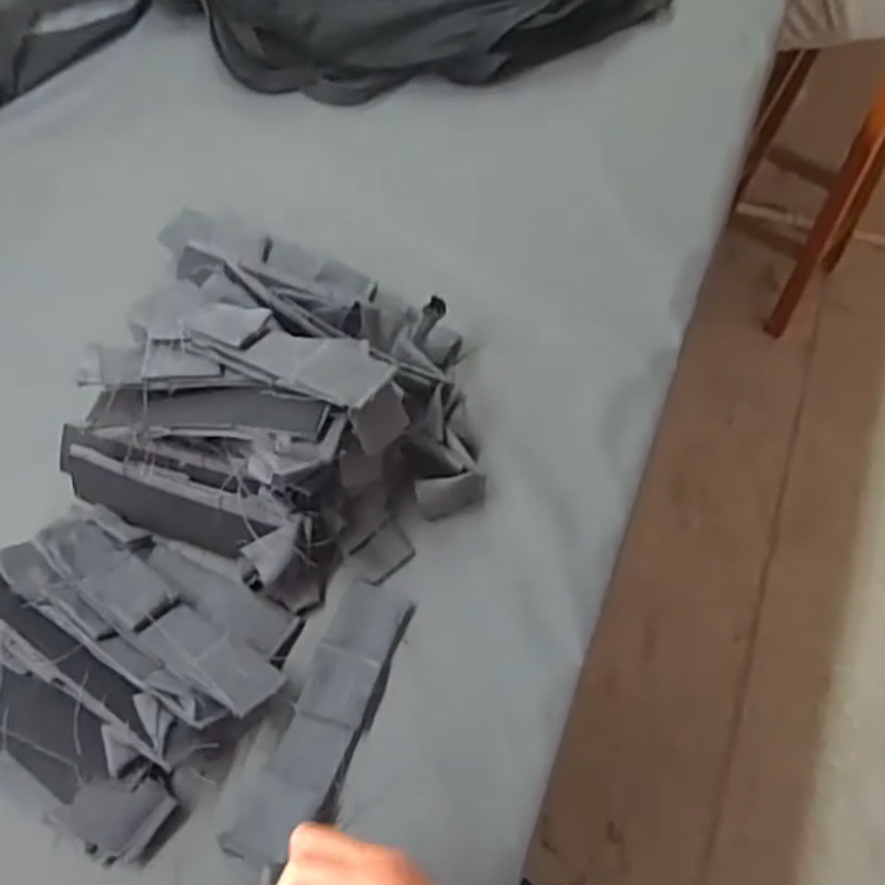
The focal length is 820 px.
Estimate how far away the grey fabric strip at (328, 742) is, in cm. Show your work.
Endpoints: (396, 593), (254, 867)
Physical size ≈ 20.4 cm
Size in the image = √((396 − 254)² + (867 − 593)²) = 309 px
Depth = focal length × physical size / size in the image = 820 × 20.4 / 309 = 54.1 cm
